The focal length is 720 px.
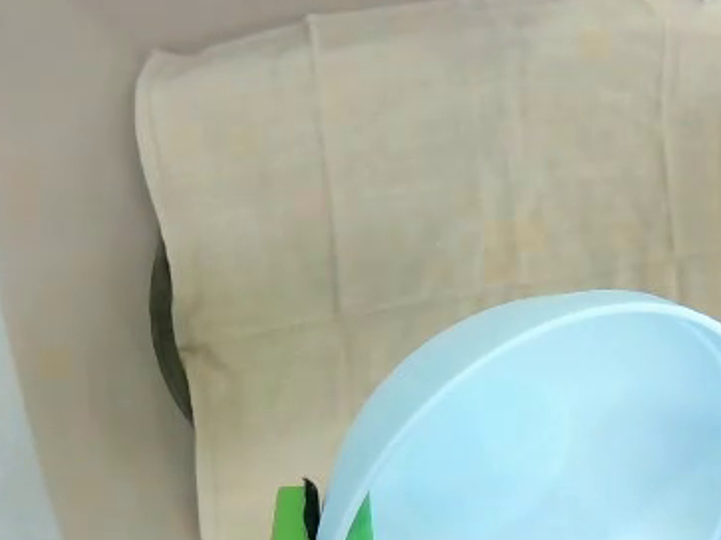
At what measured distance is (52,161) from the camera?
16.53 inches

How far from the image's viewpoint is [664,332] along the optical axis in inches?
5.55

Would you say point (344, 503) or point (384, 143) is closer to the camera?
point (344, 503)

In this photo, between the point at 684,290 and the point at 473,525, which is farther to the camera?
the point at 684,290

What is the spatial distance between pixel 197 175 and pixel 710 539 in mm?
337

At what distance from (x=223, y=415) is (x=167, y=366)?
5.2 centimetres

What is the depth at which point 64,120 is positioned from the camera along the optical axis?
1.373 feet

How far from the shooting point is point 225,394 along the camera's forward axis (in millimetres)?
423

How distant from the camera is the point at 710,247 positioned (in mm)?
435

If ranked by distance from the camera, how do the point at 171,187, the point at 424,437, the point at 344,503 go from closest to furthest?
1. the point at 344,503
2. the point at 424,437
3. the point at 171,187

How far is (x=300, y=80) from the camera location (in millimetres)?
418

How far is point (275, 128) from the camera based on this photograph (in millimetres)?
418

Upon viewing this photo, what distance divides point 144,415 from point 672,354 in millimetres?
358

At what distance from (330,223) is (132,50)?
6.46 inches

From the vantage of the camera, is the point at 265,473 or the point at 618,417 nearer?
the point at 618,417

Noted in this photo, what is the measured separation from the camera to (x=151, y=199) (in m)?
0.424

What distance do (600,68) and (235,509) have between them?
355 mm

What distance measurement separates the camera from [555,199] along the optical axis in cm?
42.9

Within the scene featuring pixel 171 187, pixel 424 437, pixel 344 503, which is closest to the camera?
pixel 344 503

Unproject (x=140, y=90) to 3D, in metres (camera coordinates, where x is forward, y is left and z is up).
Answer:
(0.405, 0.130, 0.107)

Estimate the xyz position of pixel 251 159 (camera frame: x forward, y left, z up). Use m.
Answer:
(0.418, 0.064, 0.065)

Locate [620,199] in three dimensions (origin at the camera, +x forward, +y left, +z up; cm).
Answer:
(43.1, -16.2, 4.6)

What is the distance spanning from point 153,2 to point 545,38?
9.53 inches
